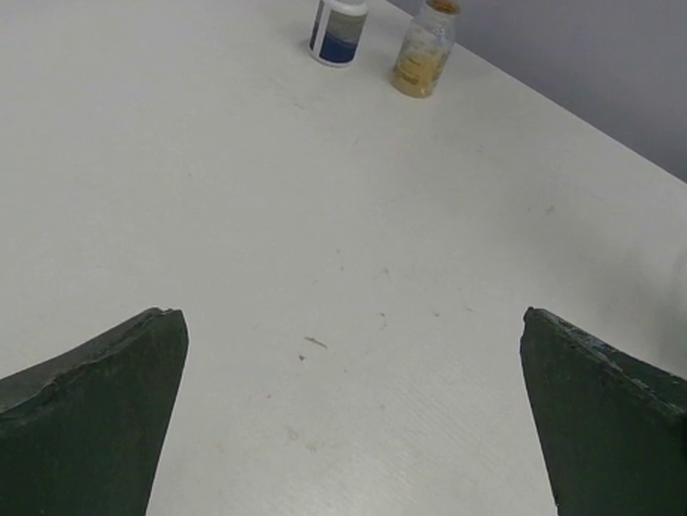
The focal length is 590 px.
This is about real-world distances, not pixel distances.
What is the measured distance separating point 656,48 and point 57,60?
0.634 m

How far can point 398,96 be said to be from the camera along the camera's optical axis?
0.620 meters

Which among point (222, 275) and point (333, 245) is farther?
point (333, 245)

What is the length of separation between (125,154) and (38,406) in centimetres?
40.7

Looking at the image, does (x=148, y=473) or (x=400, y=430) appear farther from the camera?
(x=400, y=430)

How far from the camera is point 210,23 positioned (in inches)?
24.34

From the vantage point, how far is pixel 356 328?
0.407 m

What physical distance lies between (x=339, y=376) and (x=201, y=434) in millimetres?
93

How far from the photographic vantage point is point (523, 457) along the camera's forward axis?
0.375 m

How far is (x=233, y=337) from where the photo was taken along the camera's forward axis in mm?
376

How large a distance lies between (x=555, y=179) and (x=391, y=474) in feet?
1.239

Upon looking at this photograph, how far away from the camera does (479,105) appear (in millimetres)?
654

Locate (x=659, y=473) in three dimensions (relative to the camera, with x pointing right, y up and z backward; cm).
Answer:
(4.4, -3.0, -8.0)

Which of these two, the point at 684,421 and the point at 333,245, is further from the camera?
the point at 333,245

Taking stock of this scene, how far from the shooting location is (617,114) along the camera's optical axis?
72.0 cm

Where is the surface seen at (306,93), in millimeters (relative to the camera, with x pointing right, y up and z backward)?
(-37, 163, -578)

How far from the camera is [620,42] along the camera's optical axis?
2.224ft

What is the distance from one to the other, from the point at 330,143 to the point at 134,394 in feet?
1.433

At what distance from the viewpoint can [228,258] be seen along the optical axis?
418mm

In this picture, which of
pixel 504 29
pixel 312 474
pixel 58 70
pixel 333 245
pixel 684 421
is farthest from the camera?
pixel 504 29

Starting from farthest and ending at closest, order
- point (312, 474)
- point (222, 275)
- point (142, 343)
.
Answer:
point (222, 275), point (312, 474), point (142, 343)

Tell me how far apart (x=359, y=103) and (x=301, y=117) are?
0.074 metres

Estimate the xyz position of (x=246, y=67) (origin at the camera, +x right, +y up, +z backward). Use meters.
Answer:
(-0.097, 0.190, -0.581)
